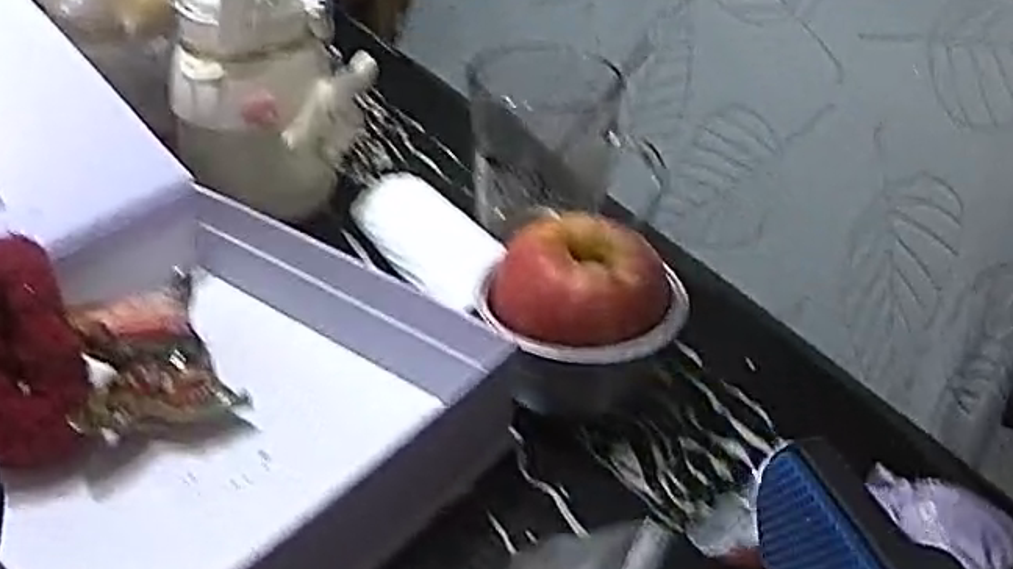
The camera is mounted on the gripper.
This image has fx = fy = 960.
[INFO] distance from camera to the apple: 39.9 cm
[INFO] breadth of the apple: 7.9 cm
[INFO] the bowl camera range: 40.7 cm
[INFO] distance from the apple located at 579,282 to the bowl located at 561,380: 4.5 cm
